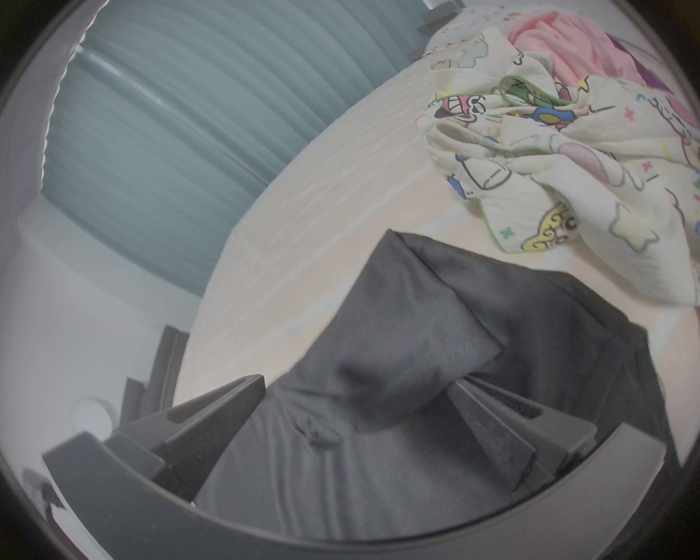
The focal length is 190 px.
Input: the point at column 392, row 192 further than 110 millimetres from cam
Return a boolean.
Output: True
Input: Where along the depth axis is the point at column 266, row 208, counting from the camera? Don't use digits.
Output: Six hundred forty-seven millimetres.
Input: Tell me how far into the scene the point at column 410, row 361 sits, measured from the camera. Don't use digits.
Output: Ninety-seven millimetres.
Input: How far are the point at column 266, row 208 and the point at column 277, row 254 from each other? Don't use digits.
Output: Four hundred twenty-two millimetres.
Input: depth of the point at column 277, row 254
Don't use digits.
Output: Three hundred thirty millimetres.
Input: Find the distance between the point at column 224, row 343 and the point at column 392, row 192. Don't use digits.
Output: Three hundred ninety millimetres.
